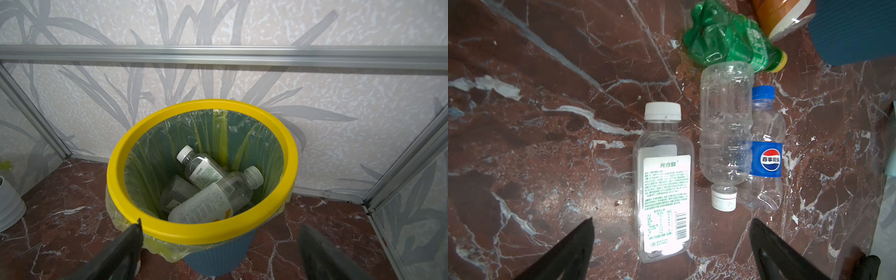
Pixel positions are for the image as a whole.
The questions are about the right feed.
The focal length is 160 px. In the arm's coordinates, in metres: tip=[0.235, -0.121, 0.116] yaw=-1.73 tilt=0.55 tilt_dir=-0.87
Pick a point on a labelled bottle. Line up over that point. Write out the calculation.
Labelled bottle: pixel (664, 184)
Going straight down, the gripper lands at: (643, 190)
Offset right in the picture ≈ 0.022 m
Offset up in the picture ≈ 0.003 m
Picture right, in the arm's axes = (cos(yaw), sin(yaw)) = (cos(-1.73), sin(-1.73)) = (-0.159, -0.987)
Picture up, in the arm's axes = (-sin(yaw), cos(yaw)) = (0.987, -0.159)
Move = offset right * picture right + offset up * picture up = 0.022 * (-0.159, -0.987) + 0.003 * (0.987, -0.159) = (-0.001, -0.022) m
Target = tip + move = (0.235, -0.121) + (-0.001, -0.022) = (0.234, -0.143) m
Length of the move = sqrt((-0.001)^2 + (-0.022)^2) = 0.022 m
Lined up before the move (within 0.02 m)? 0.022 >= 0.02, so no
